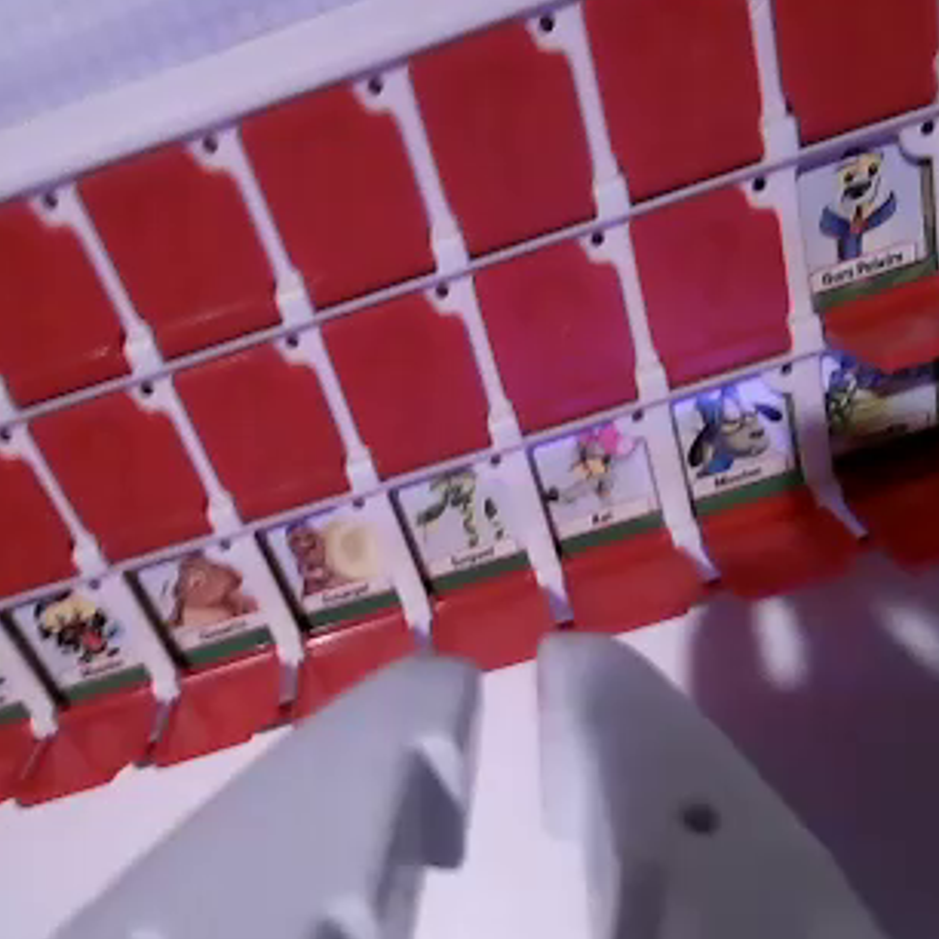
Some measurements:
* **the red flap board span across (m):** 0.027
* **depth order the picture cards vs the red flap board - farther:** picture cards
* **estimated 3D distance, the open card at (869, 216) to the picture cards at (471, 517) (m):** 0.100
